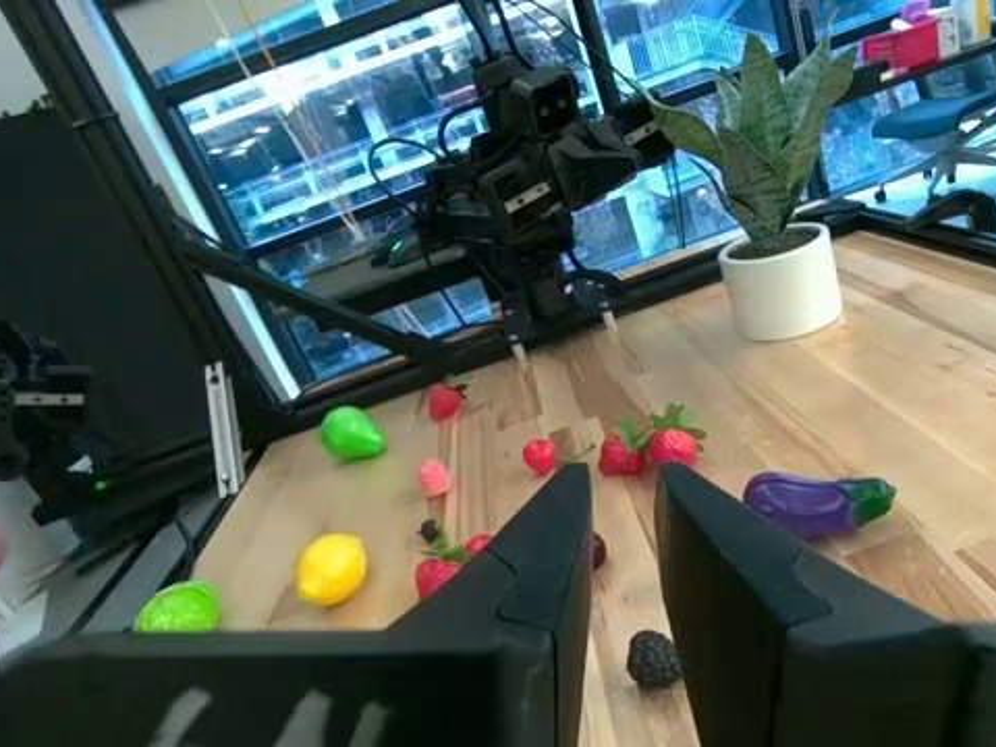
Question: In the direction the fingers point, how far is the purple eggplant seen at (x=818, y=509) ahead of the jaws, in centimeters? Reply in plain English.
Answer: Along the tool axis, the purple eggplant seen at (x=818, y=509) sits beyond the tool tip by 19.5 cm.

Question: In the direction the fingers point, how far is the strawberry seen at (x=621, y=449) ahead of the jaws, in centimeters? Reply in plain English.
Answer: Along the tool axis, the strawberry seen at (x=621, y=449) sits beyond the tool tip by 31.9 cm.

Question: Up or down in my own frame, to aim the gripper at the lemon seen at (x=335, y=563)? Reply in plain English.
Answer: For pointing at the lemon seen at (x=335, y=563), the required vertical shift in the gripper's own frame is down.

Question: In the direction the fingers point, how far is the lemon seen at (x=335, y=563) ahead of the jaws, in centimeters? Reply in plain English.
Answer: Along the tool axis, the lemon seen at (x=335, y=563) sits beyond the tool tip by 25.7 cm.

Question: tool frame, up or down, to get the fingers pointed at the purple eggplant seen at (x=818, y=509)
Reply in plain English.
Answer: To aim directly at the purple eggplant seen at (x=818, y=509), the end effector must shift, in its own frame, down.

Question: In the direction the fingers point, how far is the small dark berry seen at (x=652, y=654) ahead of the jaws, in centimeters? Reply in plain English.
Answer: Along the tool axis, the small dark berry seen at (x=652, y=654) sits beyond the tool tip by 14.1 cm.

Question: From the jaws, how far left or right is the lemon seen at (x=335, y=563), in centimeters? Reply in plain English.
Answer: The left/right gap between the gripper fingers and the lemon seen at (x=335, y=563) measures 15.7 cm left.

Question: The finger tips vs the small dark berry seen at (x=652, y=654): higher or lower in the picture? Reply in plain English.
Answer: In the picture, the finger tips appear higher than the small dark berry seen at (x=652, y=654).

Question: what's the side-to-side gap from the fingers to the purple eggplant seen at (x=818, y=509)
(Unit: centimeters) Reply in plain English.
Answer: Laterally, the purple eggplant seen at (x=818, y=509) lies away from the gripper tips by 11.4 cm right.

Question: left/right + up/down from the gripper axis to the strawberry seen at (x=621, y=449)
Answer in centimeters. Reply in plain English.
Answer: The alignment correction needed for the strawberry seen at (x=621, y=449) in the gripper's own frame is 2.5 cm right and 15.3 cm down.

